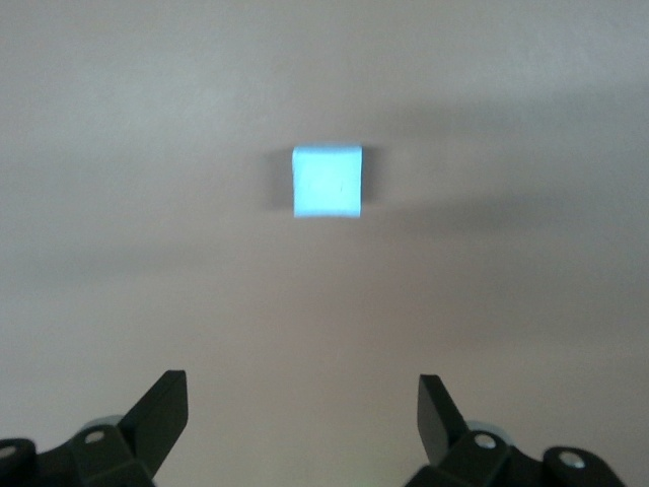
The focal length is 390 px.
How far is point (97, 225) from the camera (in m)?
0.422
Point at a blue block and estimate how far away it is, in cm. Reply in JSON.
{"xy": [326, 171], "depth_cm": 34.5}
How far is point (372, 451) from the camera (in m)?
0.515
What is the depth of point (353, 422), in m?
0.500
